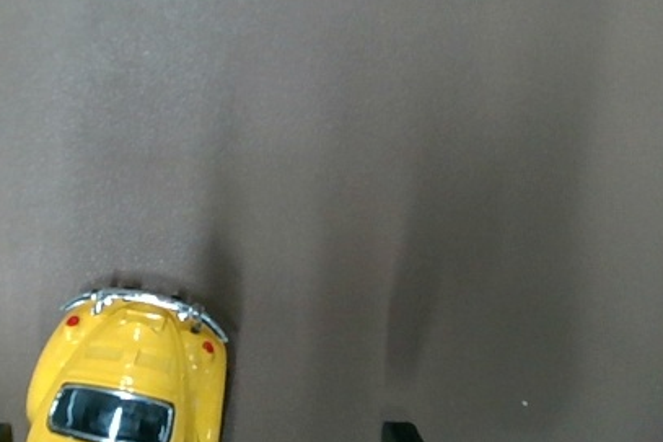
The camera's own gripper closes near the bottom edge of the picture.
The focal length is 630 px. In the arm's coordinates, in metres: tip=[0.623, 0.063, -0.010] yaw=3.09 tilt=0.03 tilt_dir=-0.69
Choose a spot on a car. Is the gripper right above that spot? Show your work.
Car: at (124, 410)
Where the gripper would land: (200, 436)
Offset right in the image: about -0.011 m
Offset up in the image: about 0.022 m
Image right, in the arm's axes = (cos(yaw), sin(yaw)) = (cos(3.09), sin(3.09)) = (-0.999, 0.052)
Image up, in the arm's axes = (-sin(yaw), cos(yaw)) = (-0.052, -0.999)
Move = offset right * image right + offset up * image up = -0.011 * (-0.999, 0.052) + 0.022 * (-0.052, -0.999) = (0.010, -0.023) m
Target = tip + move = (0.623, 0.063) + (0.010, -0.023) = (0.633, 0.040) m
Distance to move = sqrt(0.010^2 + (-0.023)^2) = 0.025 m
Lined up (within 0.02 m)? 0.025 >= 0.02, so no
